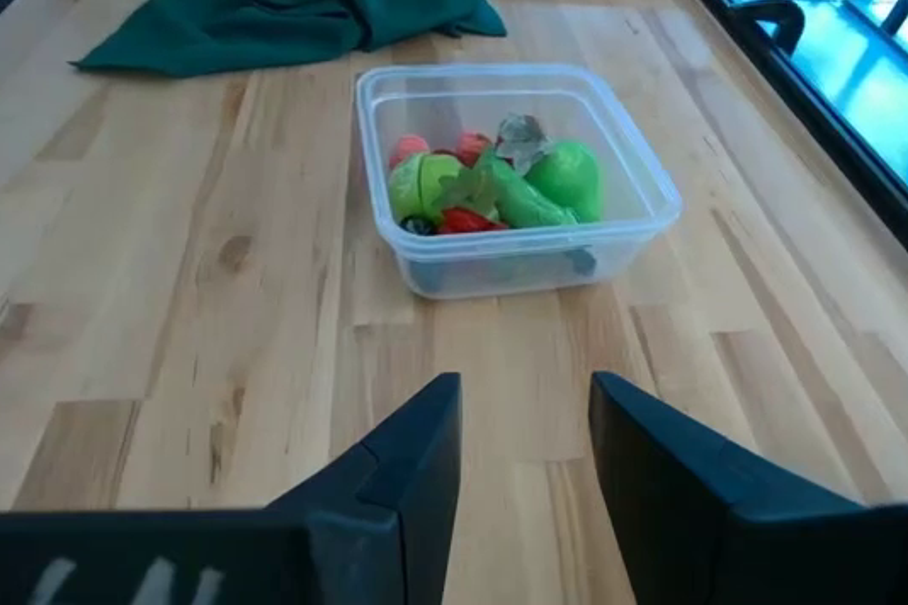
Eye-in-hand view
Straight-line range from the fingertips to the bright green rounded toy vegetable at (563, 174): 0.263m.
